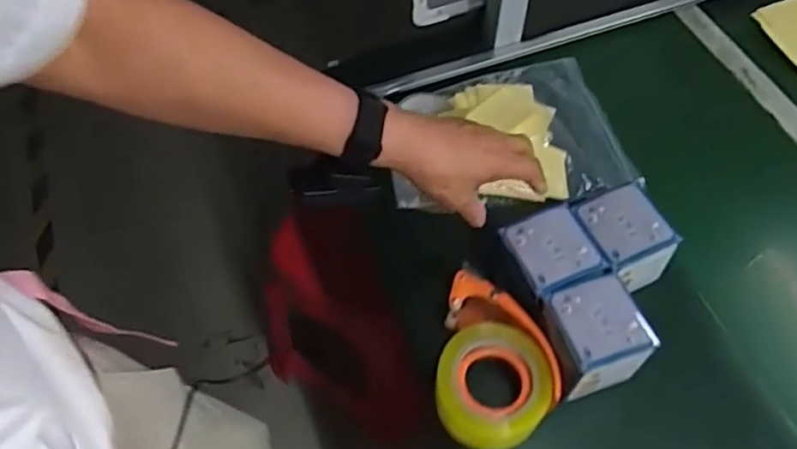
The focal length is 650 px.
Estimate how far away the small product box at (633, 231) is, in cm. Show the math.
Edges: (600, 194), (658, 278)
Actual size ≈ 10.8 cm
Size in the image = √((658 − 600)² + (278 − 194)²) = 102 px
Distance = focal length × actual size ÷ size in the image = 650 × 10.8 ÷ 102 = 68.8 cm
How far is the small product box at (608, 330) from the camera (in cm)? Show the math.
Edges: (555, 351), (645, 319)
Actual size ≈ 9.3 cm
Size in the image = √((645 − 555)² + (351 − 319)²) = 96 px
Distance = focal length × actual size ÷ size in the image = 650 × 9.3 ÷ 96 = 63.0 cm
